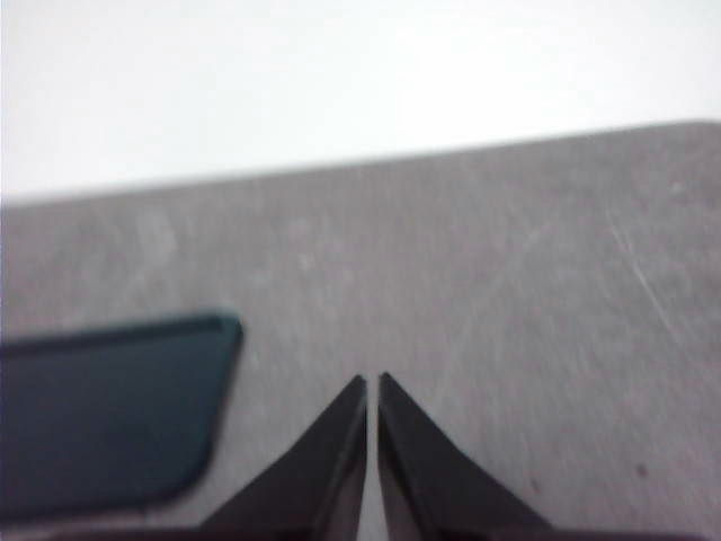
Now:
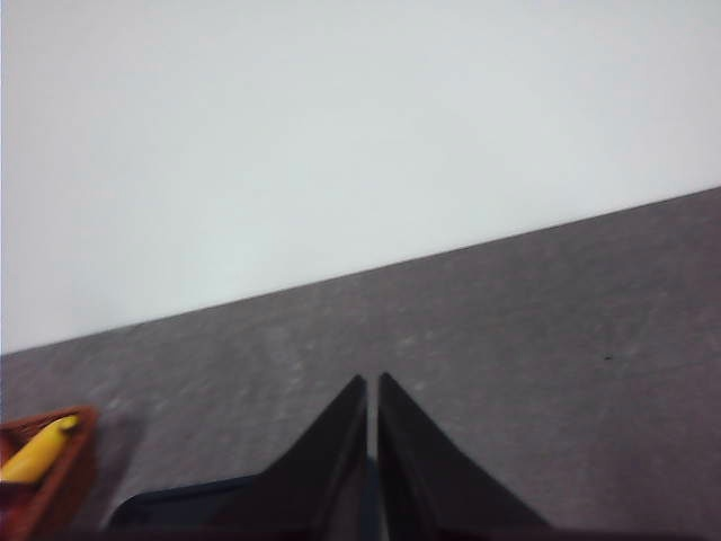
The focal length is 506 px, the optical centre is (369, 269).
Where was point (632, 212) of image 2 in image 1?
[547, 145]
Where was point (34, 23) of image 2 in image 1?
out of view
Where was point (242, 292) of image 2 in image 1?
[121, 186]
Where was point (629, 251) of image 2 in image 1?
[541, 172]
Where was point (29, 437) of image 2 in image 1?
out of view
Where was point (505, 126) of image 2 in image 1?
[432, 29]
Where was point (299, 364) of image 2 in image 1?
[171, 248]
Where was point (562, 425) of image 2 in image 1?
[455, 298]
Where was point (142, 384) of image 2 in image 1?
out of view
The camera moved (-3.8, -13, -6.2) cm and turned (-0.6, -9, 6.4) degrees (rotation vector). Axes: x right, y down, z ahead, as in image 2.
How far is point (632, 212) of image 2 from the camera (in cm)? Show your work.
Match in image 1: (547, 145)
Lens distortion: small
With the camera's turn undone = (547, 145) rotated by (0.6, 9, -6.4) degrees = (626, 105)
Parallax in y = 105 - 212 = -107 px
Pixels from centre = 105 - 269 = -164 px
Depth = (focal length · move down - pixels from centre · move ahead) / parallax = (506 · (-13) - (-164) · (-6.2)) / (-107) = (-6578 - 1016.8) / (-107) = -7594.8 / (-107) = 71.0 cm
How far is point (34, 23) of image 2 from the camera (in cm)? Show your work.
Match in image 1: out of view, so can't triangulate
Depth ≈ 66.0 cm
